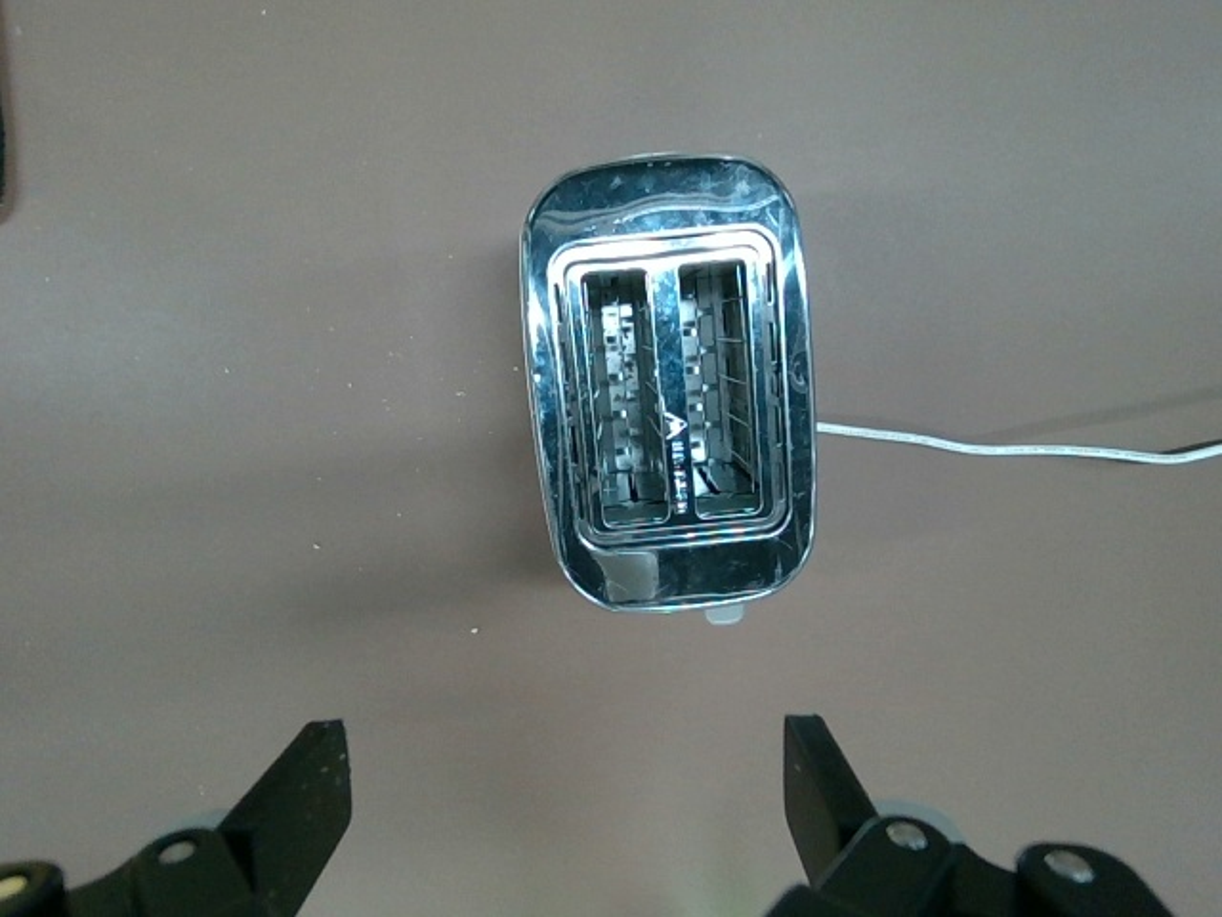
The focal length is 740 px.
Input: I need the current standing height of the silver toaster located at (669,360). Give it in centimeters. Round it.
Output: 18
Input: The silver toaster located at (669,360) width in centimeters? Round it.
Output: 15
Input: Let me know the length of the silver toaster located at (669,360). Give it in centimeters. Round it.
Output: 25
